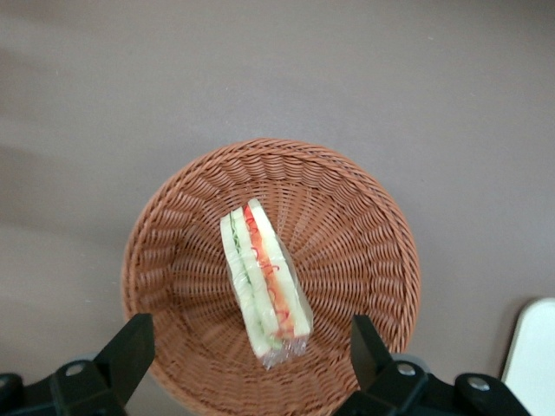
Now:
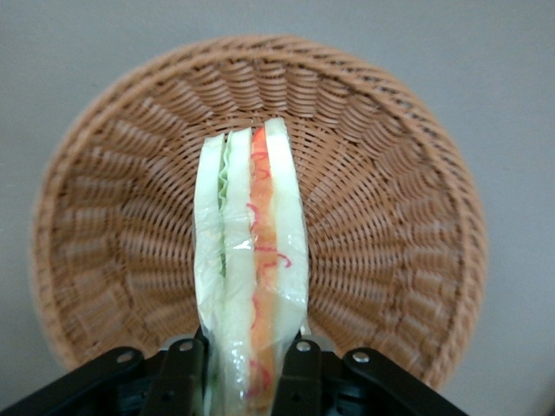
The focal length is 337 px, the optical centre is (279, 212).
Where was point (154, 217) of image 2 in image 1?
[195, 267]
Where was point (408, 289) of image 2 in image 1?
[376, 276]
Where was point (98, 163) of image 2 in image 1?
[155, 239]
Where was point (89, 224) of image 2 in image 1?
[154, 280]
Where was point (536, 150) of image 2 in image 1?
[438, 164]
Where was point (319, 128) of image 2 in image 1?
[290, 184]
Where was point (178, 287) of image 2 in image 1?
[220, 311]
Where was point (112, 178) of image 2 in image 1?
[163, 247]
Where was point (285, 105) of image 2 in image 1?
[265, 175]
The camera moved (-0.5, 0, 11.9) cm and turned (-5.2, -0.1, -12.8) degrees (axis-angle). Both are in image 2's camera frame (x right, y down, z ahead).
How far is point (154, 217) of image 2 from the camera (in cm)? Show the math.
In image 1: (195, 267)
Lens distortion: small
With the camera's turn undone = (195, 267) rotated by (5.2, 0.1, 12.8) degrees = (190, 217)
Shift in x = 190 − 154 = 36 px
Pixels from centre = 190 − 279 = -89 px
Depth = (focal length × move right − pixels from centre × move ahead) / shift = (337 × (-0.5) − (-89) × 11.9) / 36 = (-168.5 − (-1059.1)) / 36 = 890.6 / 36 = 24.7 cm
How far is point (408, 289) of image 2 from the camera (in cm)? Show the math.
In image 1: (376, 276)
Lens distortion: small
With the camera's turn undone = (376, 276) rotated by (5.2, 0.1, 12.8) degrees = (362, 265)
Shift in x = 362 − 408 = -46 px
Pixels from centre = 362 − 279 = 83 px
Depth = (focal length × move right − pixels from centre × move ahead) / shift = (337 × (-0.5) − 83 × 11.9) / (-46) = (-168.5 − 987.7) / (-46) = -1156.2 / (-46) = 25.1 cm
